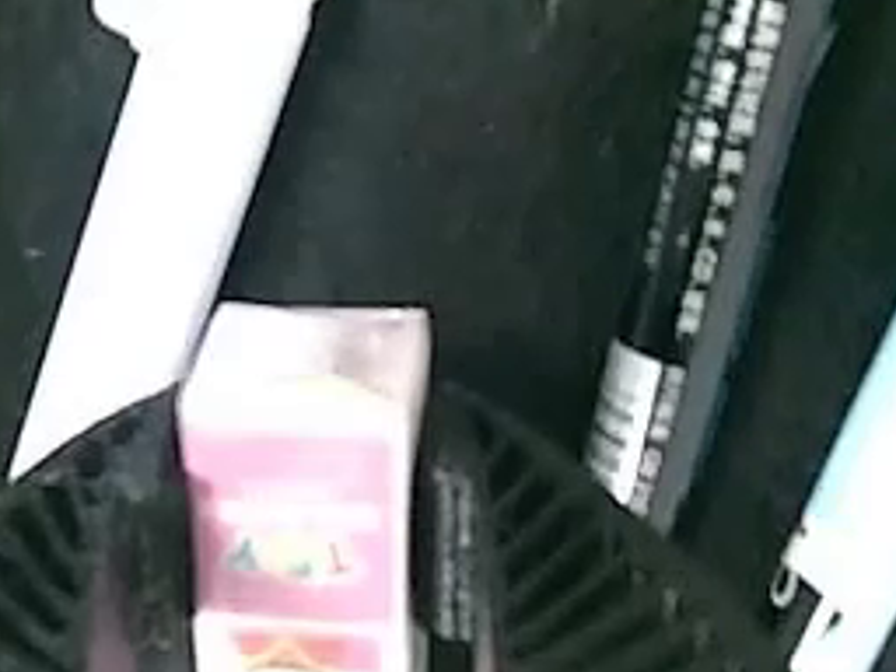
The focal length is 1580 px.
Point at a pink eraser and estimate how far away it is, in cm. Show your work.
Location: (306, 400)
Edges: (199, 665), (423, 667)
Apparent size = sqrt((423 - 199)^2 + (667 - 665)^2) = 224 px
True size ≈ 1.8 cm
Distance from the camera = focal length * true size / apparent size = 1580 * 1.8 / 224 = 12.7 cm
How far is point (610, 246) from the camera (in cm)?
14.3
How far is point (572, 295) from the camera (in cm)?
14.5
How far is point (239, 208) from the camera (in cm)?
13.5
